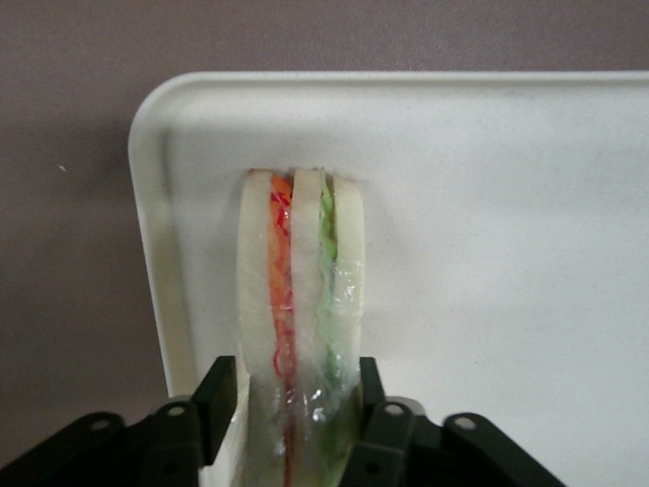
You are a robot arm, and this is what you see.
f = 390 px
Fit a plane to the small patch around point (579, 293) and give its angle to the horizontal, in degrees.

1

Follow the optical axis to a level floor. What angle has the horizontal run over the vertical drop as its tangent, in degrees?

18

